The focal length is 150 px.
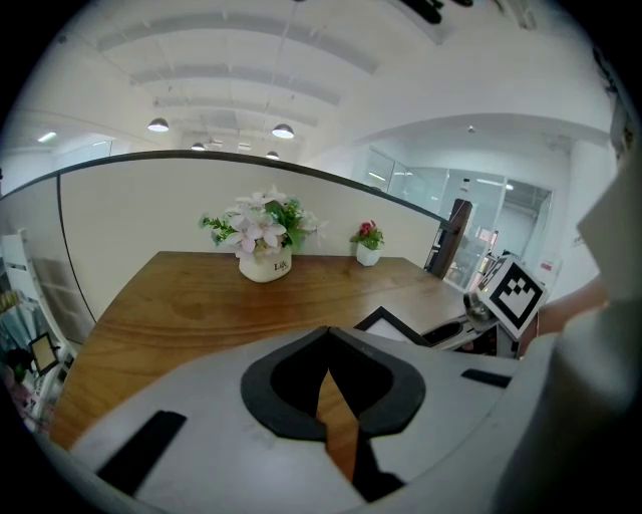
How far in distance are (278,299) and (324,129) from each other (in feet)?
15.910

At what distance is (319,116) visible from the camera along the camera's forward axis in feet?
11.474

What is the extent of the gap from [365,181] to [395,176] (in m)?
1.055

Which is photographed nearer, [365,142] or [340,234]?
[340,234]

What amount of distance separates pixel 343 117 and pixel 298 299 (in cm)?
415.9

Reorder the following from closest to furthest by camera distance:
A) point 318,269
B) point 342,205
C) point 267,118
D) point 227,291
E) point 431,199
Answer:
point 227,291 → point 318,269 → point 342,205 → point 431,199 → point 267,118

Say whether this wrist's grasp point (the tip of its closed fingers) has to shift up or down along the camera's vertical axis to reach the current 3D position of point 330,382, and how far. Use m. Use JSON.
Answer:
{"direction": "down", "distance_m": 0.110}

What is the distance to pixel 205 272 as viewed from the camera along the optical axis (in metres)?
0.290

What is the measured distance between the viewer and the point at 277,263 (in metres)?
0.323

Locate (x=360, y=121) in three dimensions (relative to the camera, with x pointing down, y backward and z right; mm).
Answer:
(-2602, -2436, 715)

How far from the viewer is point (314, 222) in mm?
319

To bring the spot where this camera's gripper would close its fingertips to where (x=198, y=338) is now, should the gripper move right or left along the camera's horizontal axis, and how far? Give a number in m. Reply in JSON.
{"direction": "left", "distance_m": 0.184}

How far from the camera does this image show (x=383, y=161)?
11.014 feet

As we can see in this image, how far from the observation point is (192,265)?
29.7 centimetres

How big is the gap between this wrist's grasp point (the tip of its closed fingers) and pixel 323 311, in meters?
0.175

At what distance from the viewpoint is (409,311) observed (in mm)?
320

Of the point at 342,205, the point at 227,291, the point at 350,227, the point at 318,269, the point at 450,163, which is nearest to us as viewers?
the point at 227,291

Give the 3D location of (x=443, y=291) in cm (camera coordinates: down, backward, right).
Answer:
(14.5, -45.8, 43.3)

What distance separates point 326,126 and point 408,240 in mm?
4388

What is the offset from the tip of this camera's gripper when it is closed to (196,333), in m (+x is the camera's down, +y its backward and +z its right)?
(0.064, -0.052, -0.192)

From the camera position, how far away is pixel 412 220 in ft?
2.226

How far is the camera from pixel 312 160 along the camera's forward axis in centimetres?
436.0

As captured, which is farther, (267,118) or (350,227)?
(267,118)

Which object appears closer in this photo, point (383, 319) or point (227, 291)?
point (383, 319)

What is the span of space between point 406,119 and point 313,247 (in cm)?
250.6

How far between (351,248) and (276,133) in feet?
12.729

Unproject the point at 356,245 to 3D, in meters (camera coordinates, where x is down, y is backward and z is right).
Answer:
(-0.025, -0.584, 0.124)
